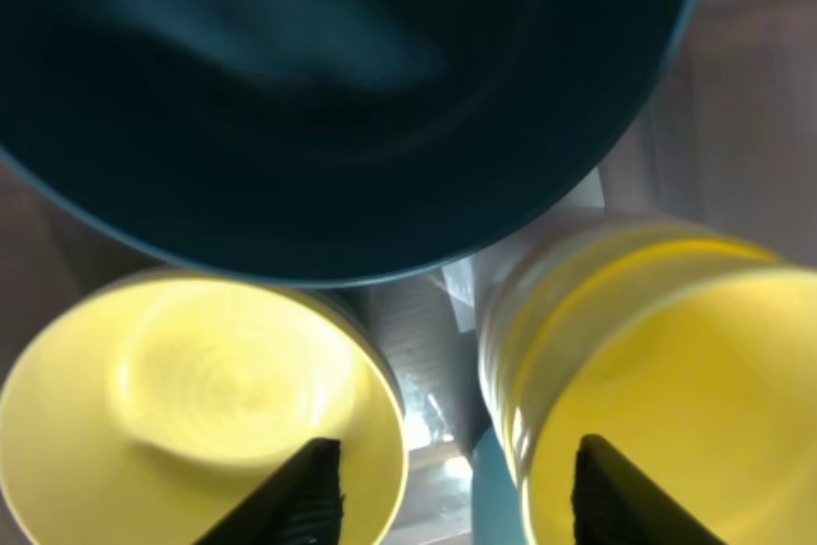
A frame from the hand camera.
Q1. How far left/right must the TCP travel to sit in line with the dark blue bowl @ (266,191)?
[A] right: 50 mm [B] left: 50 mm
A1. [B] left: 50 mm

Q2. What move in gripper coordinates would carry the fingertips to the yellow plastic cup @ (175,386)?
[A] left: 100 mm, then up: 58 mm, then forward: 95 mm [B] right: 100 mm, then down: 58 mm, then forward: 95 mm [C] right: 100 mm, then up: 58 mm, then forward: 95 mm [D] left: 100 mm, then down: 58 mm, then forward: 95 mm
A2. [D] left: 100 mm, then down: 58 mm, then forward: 95 mm

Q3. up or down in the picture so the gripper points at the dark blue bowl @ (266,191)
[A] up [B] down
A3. [A] up

